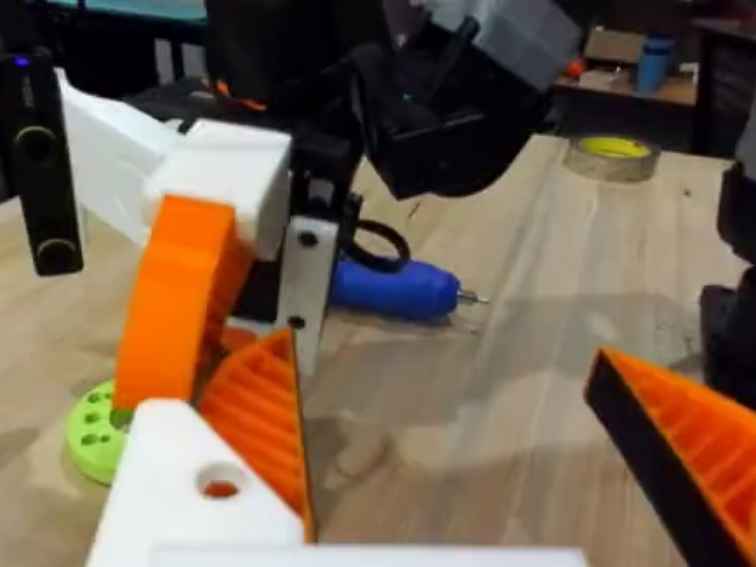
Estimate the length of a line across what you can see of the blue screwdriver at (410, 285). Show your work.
True size ≈ 4.5 cm
Opposite edges: (405, 319), (414, 262)
Size in the image = √((414 - 405)² + (319 - 262)²) = 58 px
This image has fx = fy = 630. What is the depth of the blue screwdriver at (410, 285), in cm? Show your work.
Depth = focal length × true size / size in the image = 630 × 4.5 / 58 = 48.9 cm
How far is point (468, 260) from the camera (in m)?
0.60
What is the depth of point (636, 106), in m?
1.86
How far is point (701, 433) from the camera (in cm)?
14.1
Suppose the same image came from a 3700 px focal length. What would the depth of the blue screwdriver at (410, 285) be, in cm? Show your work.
Depth = focal length × true size / size in the image = 3700 × 4.5 / 58 = 287.1 cm
